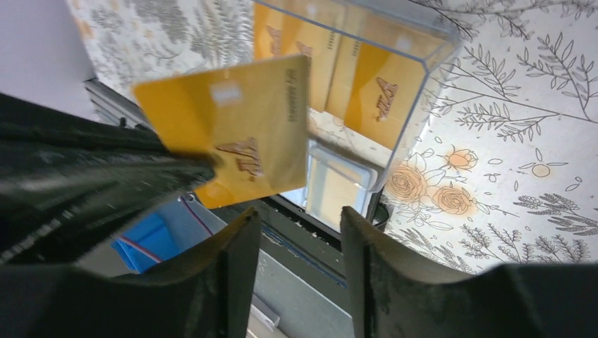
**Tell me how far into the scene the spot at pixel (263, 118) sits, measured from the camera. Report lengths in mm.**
118

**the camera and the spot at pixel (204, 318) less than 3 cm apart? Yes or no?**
No.

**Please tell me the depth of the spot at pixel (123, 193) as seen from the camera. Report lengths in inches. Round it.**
4

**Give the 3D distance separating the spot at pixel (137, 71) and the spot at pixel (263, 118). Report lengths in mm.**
454

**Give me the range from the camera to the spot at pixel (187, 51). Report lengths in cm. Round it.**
37

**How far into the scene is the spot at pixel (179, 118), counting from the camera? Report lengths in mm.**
108

